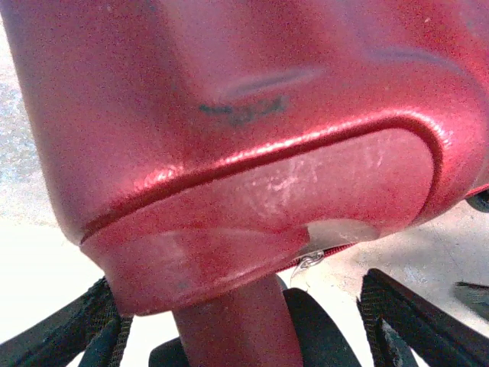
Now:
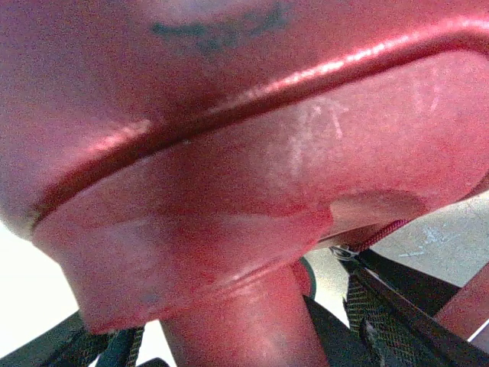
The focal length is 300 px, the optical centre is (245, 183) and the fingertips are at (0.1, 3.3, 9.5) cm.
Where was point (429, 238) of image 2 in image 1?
[408, 277]
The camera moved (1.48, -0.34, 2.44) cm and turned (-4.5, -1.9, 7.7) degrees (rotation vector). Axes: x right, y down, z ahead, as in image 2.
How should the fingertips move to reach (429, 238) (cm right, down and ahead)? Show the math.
Same point in image 1: (408, 277)
Lens distortion: small
With the camera's turn undone = (408, 277) rotated by (4.5, 1.9, -7.7) degrees = (428, 230)
Shift in y = 230 − 238 = -8 px, too small to triangulate
Depth by eye ≈ 27.6 cm
Right of the camera ≈ 17.1 cm
Down from the camera ≈ 5.1 cm
From the fingertips = (right, down, depth) − fingertips = (17.1, 5.1, 27.6) − (0.1, 3.3, 9.5) = (17.0, 1.8, 18.1) cm
Is that point where the fingertips would close? no
